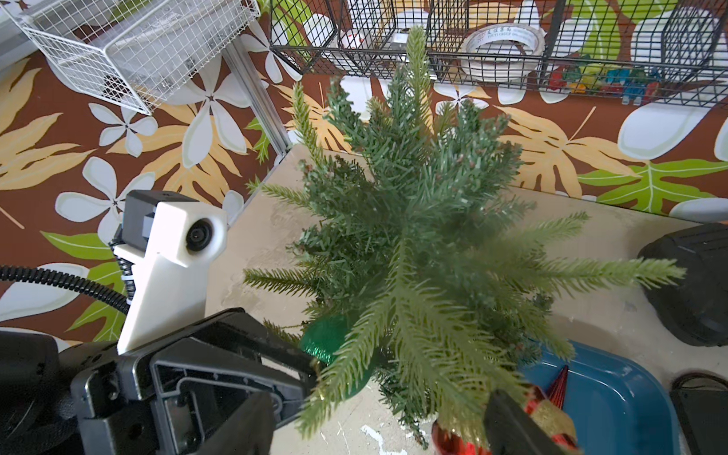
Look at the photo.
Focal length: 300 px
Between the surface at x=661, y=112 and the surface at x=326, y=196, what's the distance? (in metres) about 0.516 metres
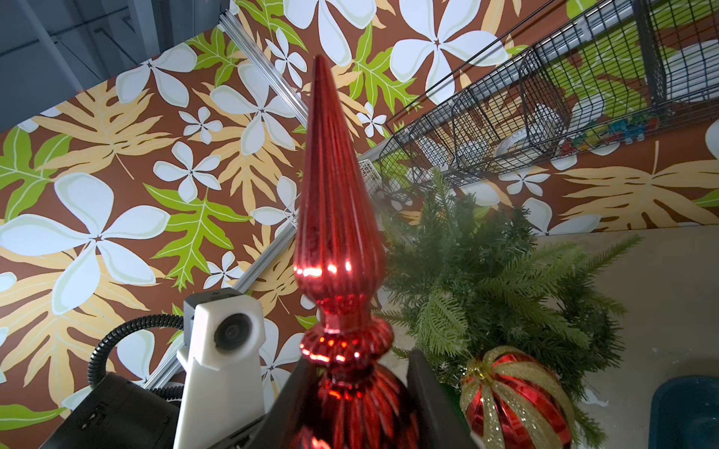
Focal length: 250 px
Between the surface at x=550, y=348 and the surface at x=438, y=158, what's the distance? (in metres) about 0.480 metres
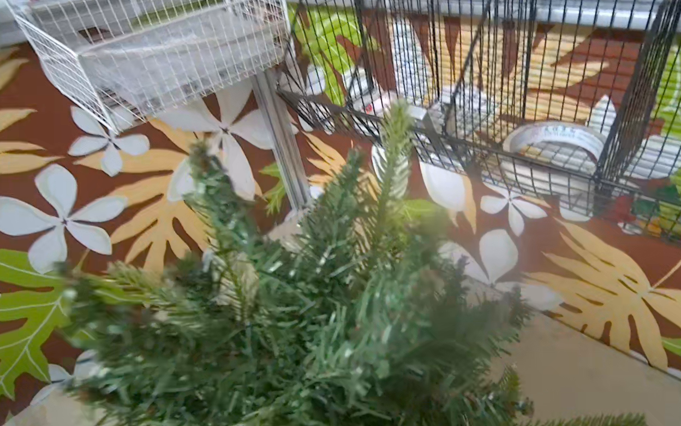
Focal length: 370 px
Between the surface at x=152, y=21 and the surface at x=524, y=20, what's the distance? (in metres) about 0.500 metres
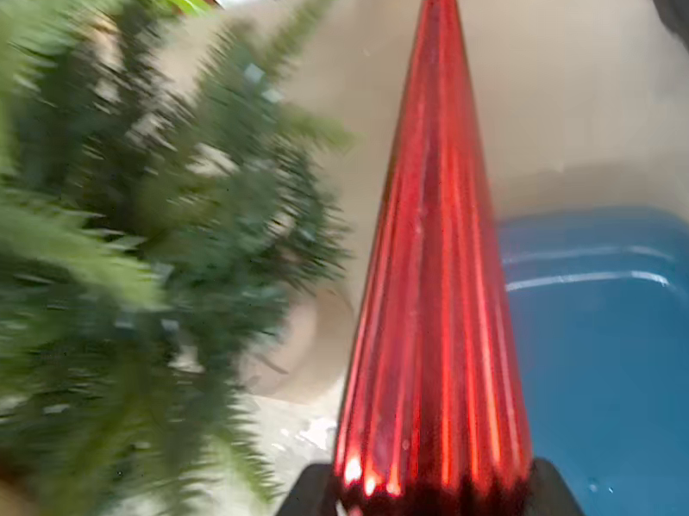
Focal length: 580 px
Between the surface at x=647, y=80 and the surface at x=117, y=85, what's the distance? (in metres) about 0.324 metres
